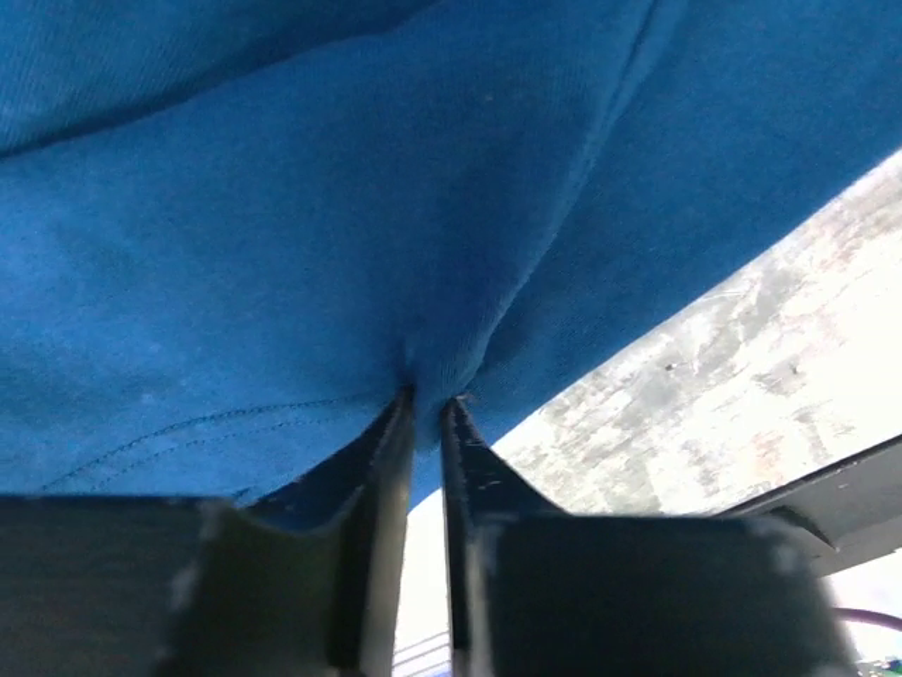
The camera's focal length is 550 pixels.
[INFO] claw tip to the blue cloth at x=283, y=212 distance: 6.7 centimeters.
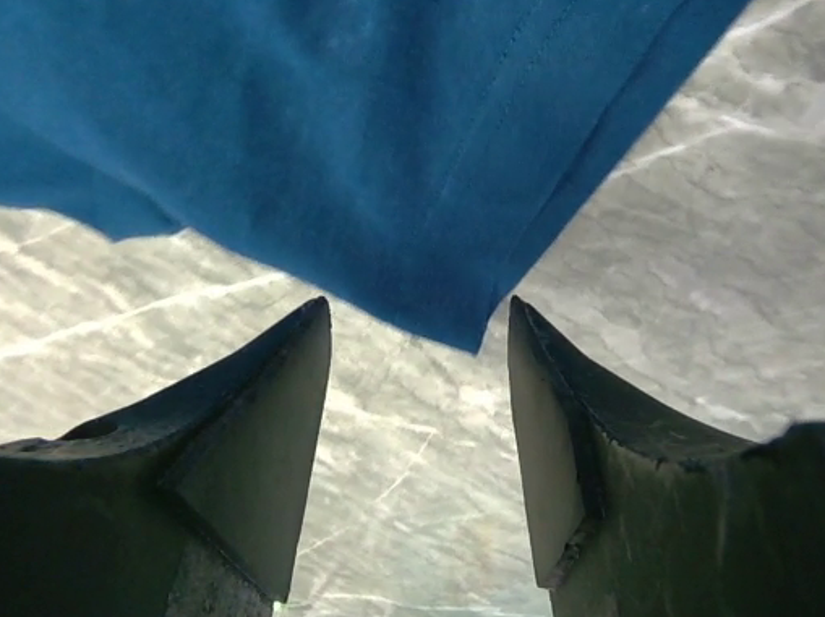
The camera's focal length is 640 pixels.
[INFO] claw tip to the blue cloth at x=367, y=67 distance: 5.9 centimeters.
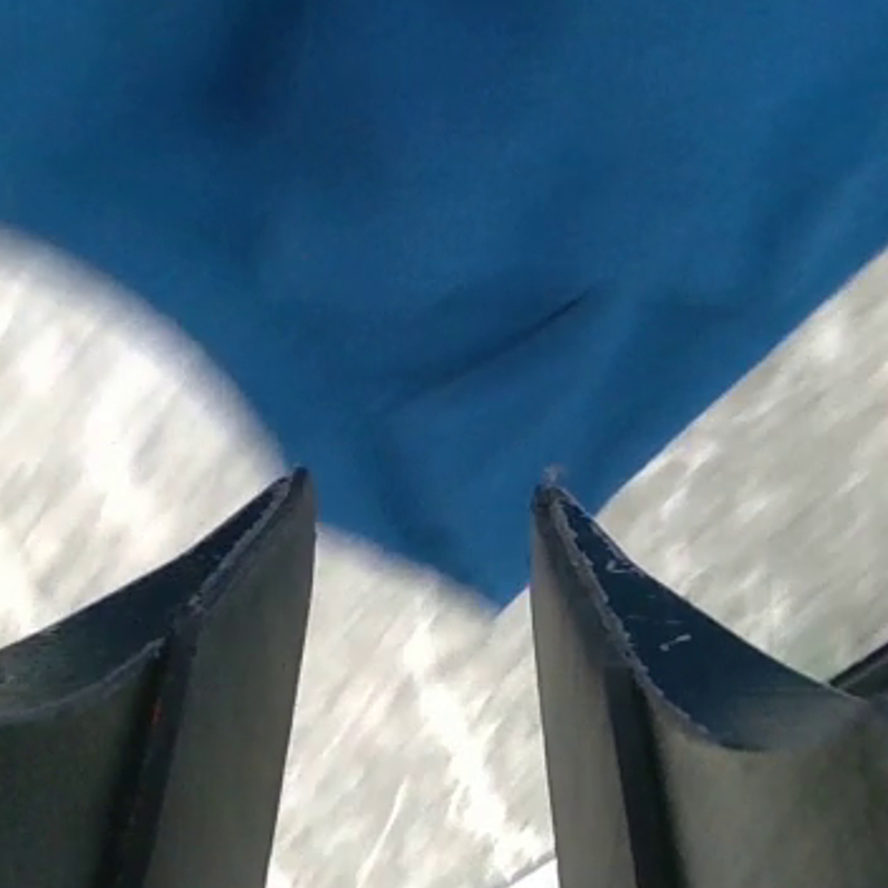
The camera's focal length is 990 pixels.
[INFO] claw tip to the blue cloth at x=490, y=102 distance: 11.2 centimeters.
